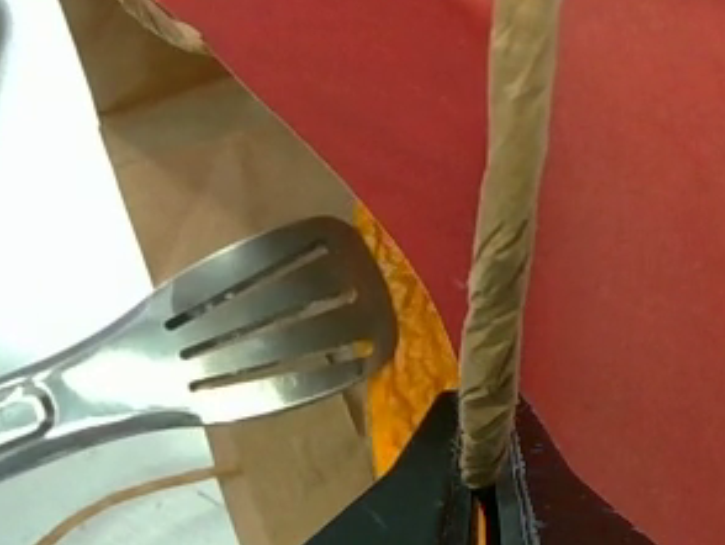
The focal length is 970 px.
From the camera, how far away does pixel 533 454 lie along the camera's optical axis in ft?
0.363

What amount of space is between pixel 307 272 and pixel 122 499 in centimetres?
14.6

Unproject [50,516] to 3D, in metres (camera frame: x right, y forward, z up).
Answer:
(-0.111, 0.369, -0.088)

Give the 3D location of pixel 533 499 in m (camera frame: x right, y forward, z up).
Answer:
(0.017, 0.097, -0.023)

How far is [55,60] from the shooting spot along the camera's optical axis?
439 mm

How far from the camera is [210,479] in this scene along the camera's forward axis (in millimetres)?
360

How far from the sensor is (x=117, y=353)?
0.842ft

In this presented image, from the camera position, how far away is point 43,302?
0.400 metres

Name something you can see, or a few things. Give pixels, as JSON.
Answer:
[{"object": "string handle", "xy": [516, 18]}]

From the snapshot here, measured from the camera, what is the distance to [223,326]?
0.843 feet

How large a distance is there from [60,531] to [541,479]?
11.83 inches

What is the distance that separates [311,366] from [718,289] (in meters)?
0.120

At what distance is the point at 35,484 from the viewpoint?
0.374 m

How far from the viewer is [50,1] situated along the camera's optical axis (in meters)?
0.451
